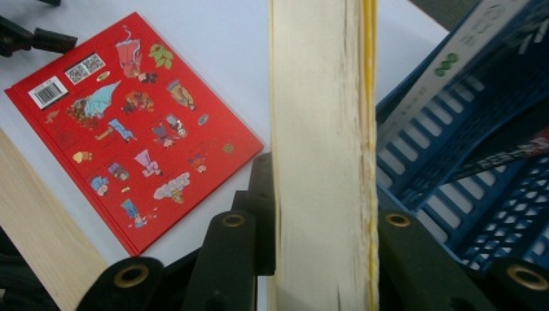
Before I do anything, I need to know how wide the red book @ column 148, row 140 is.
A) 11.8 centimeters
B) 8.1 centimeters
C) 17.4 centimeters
C
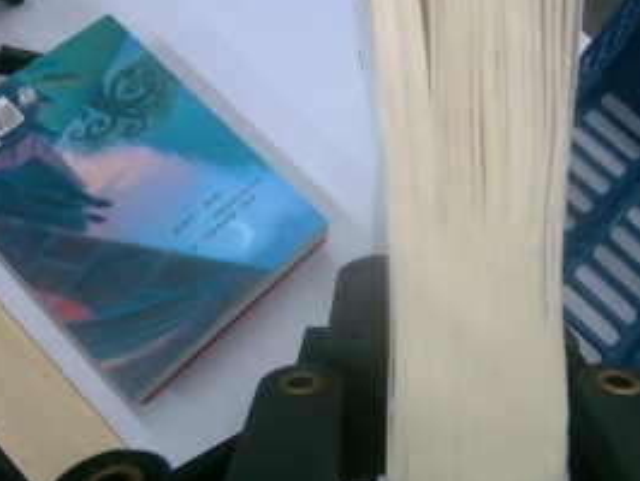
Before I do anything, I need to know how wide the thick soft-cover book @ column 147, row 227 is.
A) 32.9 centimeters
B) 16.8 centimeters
B
